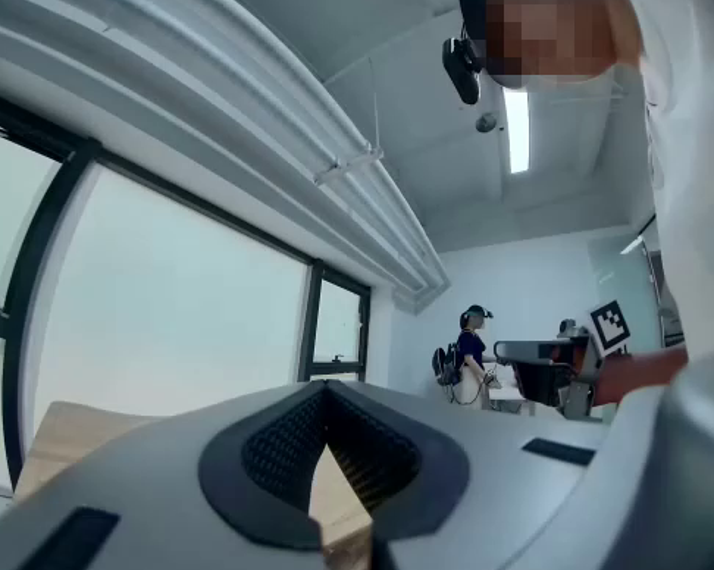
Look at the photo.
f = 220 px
Comparing how far the spot at column 146, row 417 and the spot at column 462, row 387 are from the camera, the nearer is the spot at column 146, row 417.
Of the spot at column 378, row 273 and the spot at column 437, row 312, the one with the larger depth is the spot at column 437, row 312.
The estimated depth of the spot at column 168, row 351 from the camera is 89 centimeters.
A straight line from the spot at column 378, row 273 to the spot at column 437, row 312 would be 137 centimeters long.
The z-distance from the camera to the spot at column 416, row 320 is 320 centimeters.
The camera depth at the spot at column 406, row 356 is 275 centimeters.
In the real scene, the spot at column 168, row 351 and the spot at column 146, row 417 are separated by 49 centimeters, point to point.
Going straight from the spot at column 462, row 387 to the spot at column 416, row 320 covers 128 centimeters.
